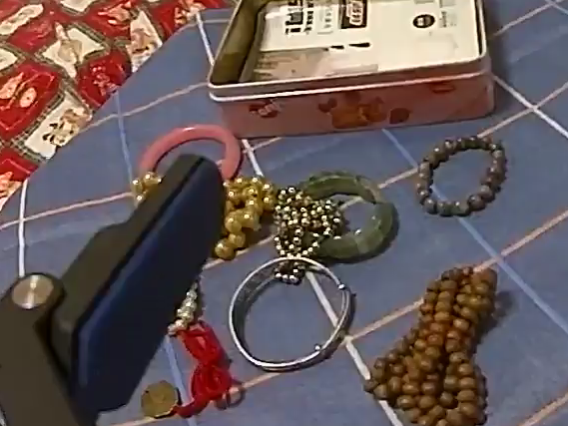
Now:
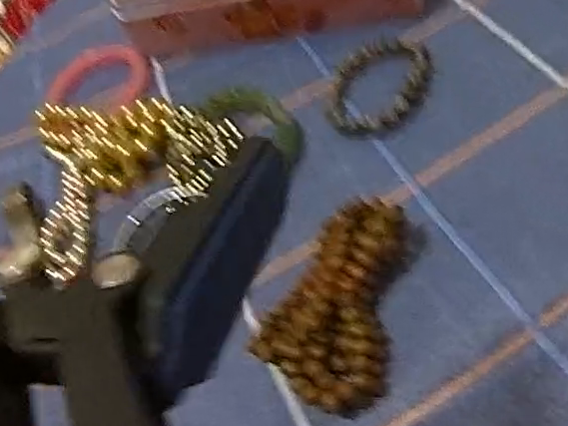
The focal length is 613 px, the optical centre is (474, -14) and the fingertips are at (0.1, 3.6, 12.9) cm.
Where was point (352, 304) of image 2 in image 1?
[458, 350]
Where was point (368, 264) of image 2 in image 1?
[470, 318]
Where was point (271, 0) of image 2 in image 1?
[361, 95]
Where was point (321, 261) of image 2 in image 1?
[431, 316]
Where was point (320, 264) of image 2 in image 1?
[430, 318]
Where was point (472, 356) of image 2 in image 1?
[556, 389]
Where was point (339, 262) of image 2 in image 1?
[446, 316]
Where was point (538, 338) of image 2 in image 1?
out of view
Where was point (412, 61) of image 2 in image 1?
[490, 154]
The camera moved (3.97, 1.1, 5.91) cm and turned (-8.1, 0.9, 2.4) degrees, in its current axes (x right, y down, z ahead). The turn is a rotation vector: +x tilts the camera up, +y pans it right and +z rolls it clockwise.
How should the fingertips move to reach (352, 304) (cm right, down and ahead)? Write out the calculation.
Same point in image 1: (458, 350)
Lens distortion: too large to triangulate
Estimated depth ≈ 19.9 cm
Right of the camera ≈ -4.5 cm
Down from the camera ≈ 11.6 cm
From the fingertips = (right, down, depth) - fingertips = (-4.5, 11.6, 19.9) - (0.1, 3.6, 12.9) = (-4.6, 8.0, 7.0) cm
Would closing now pinch that exact spot? no
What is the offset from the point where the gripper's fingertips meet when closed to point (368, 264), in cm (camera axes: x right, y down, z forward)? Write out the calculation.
Same point in image 1: (470, 318)
Lens distortion: too large to triangulate
Estimated depth ≈ 21.1 cm
Right of the camera ≈ -4.0 cm
Down from the camera ≈ 10.5 cm
From the fingertips = (right, down, depth) - fingertips = (-4.0, 10.5, 21.1) - (0.1, 3.6, 12.9) = (-4.1, 6.9, 8.2) cm
Would closing now pinch that exact spot? no
